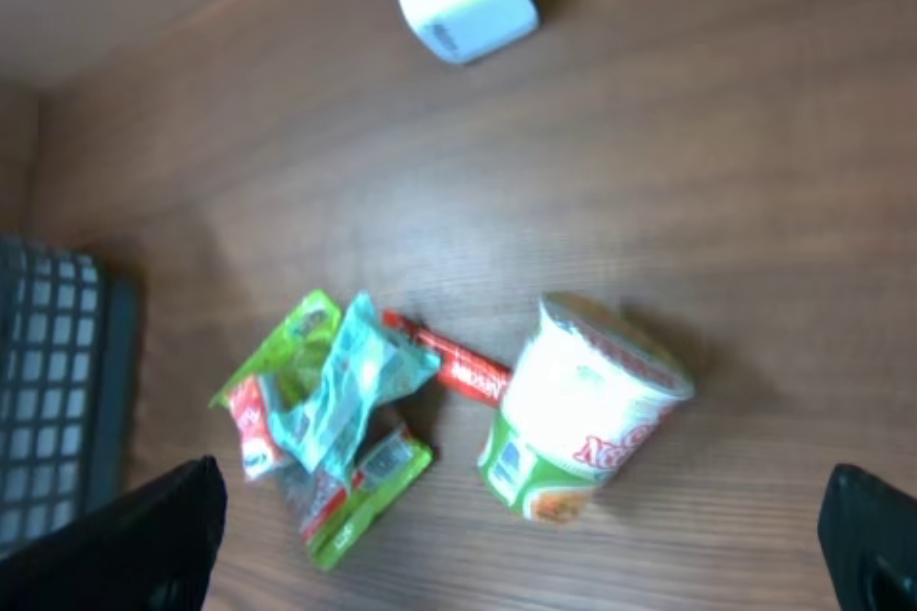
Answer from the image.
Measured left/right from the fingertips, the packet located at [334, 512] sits 14 cm left.
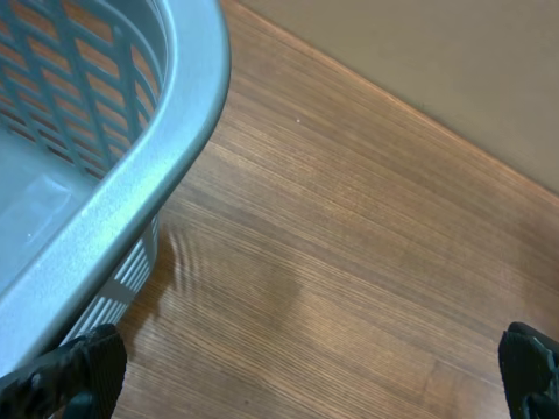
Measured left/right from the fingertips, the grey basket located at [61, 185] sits 24 cm left.
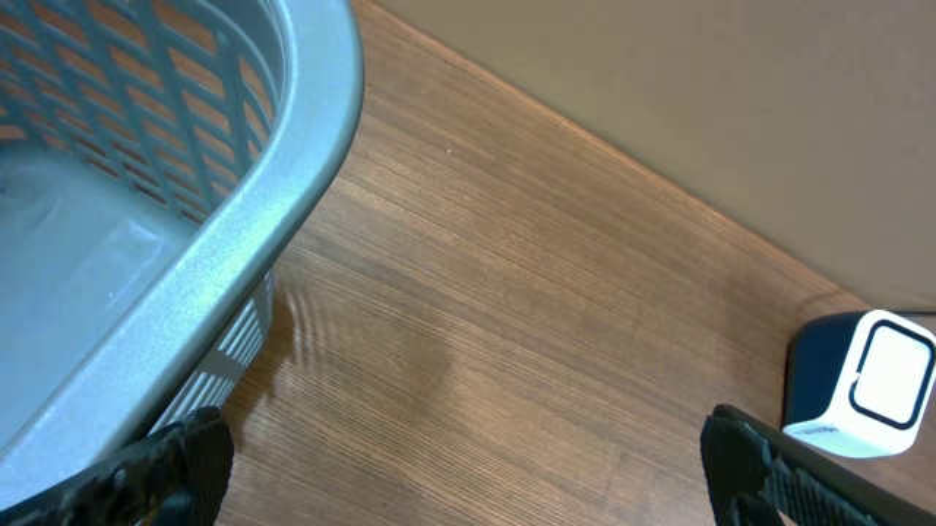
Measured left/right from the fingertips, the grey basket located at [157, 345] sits 6 cm left.
